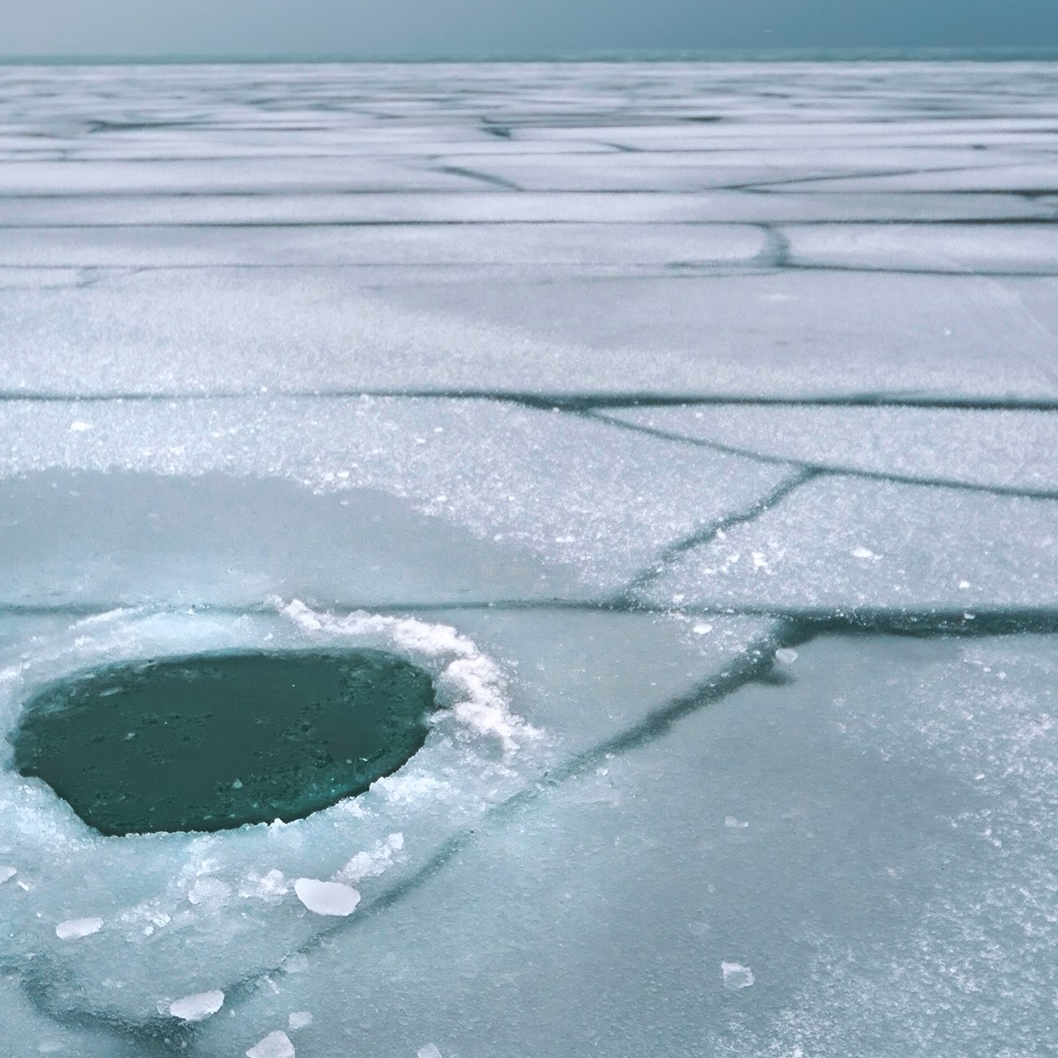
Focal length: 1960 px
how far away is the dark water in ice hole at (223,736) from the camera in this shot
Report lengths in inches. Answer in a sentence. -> The depth of the dark water in ice hole at (223,736) is 178.3 inches.
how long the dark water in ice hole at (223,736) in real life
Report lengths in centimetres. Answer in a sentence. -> Measured along its longest side, the dark water in ice hole at (223,736) is about 96.3 centimetres.
